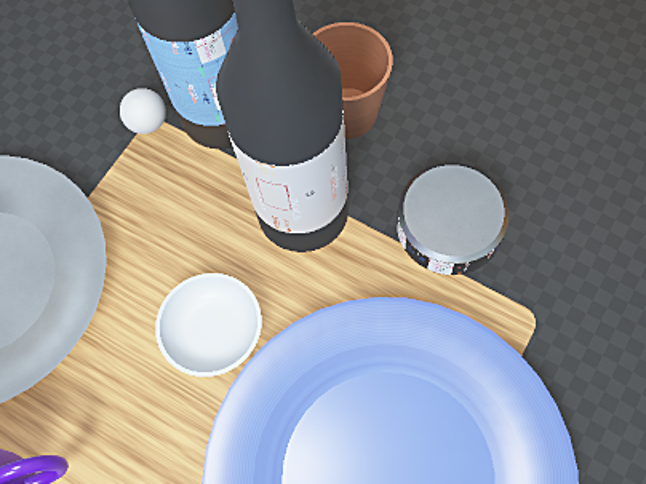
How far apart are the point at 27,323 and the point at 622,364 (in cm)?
45.6

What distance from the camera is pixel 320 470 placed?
0.544 meters

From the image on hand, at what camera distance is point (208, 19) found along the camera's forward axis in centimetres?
50.0

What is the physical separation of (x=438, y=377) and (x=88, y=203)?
12.25 inches

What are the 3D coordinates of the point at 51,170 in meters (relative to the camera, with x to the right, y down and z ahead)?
(-0.225, -0.060, 0.631)

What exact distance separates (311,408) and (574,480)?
19.0cm

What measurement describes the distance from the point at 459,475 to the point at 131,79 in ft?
1.436

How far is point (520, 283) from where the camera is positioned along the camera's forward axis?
0.593 m

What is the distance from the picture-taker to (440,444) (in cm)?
54.6

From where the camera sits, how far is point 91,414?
57.3cm

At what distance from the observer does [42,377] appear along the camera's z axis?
1.858ft

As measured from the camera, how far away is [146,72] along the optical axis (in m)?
0.686

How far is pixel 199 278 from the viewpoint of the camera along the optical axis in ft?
1.925

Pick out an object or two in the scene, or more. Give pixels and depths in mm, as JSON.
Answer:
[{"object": "can", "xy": [451, 218], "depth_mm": 578}, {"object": "bottle", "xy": [282, 98], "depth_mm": 420}, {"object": "bowl", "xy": [208, 325], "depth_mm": 589}]

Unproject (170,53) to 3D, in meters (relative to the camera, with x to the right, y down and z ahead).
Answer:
(-0.107, -0.132, 0.526)
